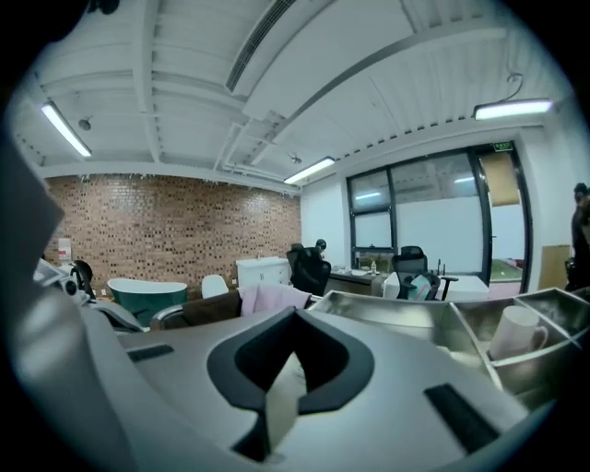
Depth reading at the point at (390, 185)? Report lengths in m. Just the number.

2.29

Tell me the distance between the camera and the point at (334, 180). Report lengths in m. Just the number.

2.94

The point at (419, 252) and the point at (371, 186): which of them is farther from the lens?

point at (371, 186)

The point at (244, 111) nearer to the lens than the point at (413, 158)? (Y/N)

Y.

Depth to the point at (295, 144), please. Report lengths in m. Just the number.

2.23

